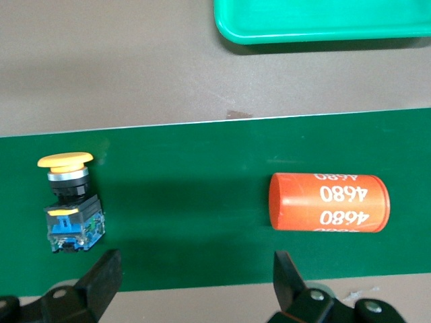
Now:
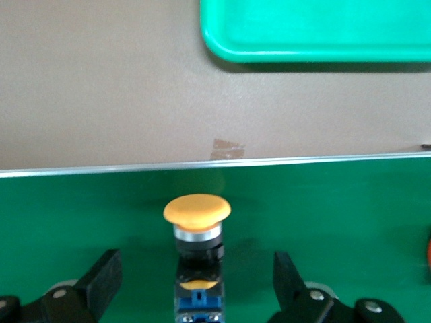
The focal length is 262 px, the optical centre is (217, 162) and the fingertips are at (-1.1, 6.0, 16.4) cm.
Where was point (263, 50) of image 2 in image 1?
[265, 34]
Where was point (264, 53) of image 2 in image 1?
[266, 36]
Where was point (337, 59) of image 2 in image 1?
[328, 38]
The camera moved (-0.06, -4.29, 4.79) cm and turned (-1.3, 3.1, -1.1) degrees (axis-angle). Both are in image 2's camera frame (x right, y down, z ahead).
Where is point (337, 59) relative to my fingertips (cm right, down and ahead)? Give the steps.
Match in image 1: (328, 38)
Lens distortion: small
Without the rotation = (328, 38) rotated by (1.3, -3.1, 1.1) degrees = (315, 35)
Disparity in y = 35 − 59 = -24 px
Pixels from centre = 35 − 162 = -127 px
Depth = (focal length × move down − pixels from centre × move ahead) ÷ disparity = (262 × (-4.29) − (-127) × 4.79) ÷ (-24) = (-1123.98 − (-608.33)) ÷ (-24) = -515.65 ÷ (-24) = 21.5 cm
Right of the camera ≈ 10.0 cm
Down from the camera ≈ -8.6 cm
From the fingertips = (right, down, depth) − fingertips = (10.0, -8.6, 21.5) − (-1.1, 6.0, 16.4) = (11.1, -14.6, 5.1) cm
Between the fingers? no
